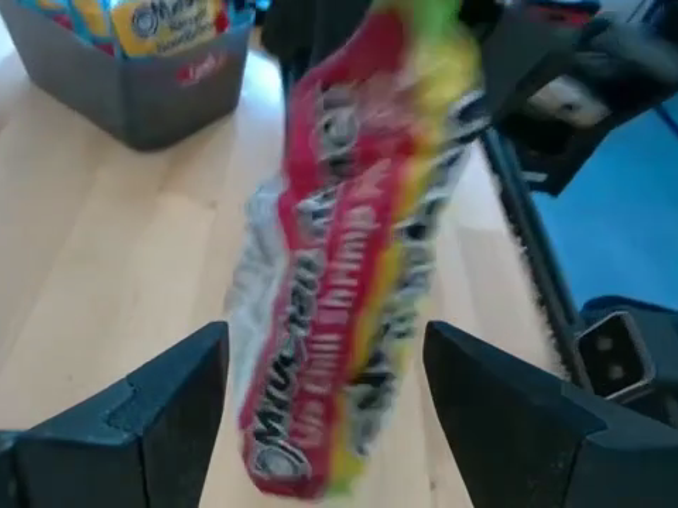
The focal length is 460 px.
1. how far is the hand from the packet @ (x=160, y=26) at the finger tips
0.298 m
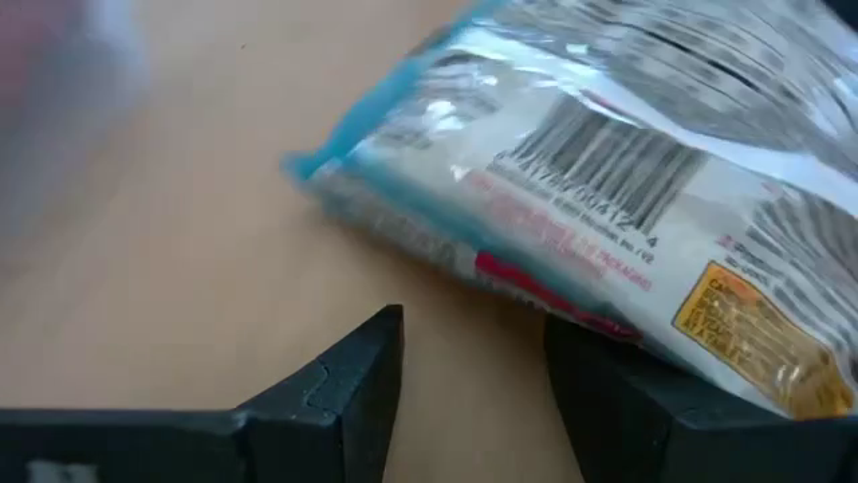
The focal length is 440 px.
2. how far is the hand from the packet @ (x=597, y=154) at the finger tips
0.051 m
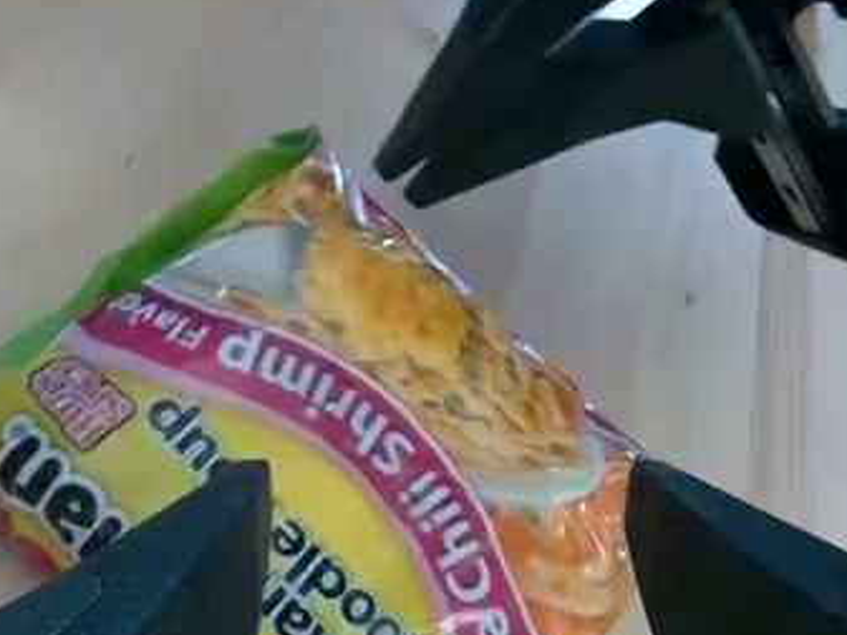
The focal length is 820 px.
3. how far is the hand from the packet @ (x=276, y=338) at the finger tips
0.061 m
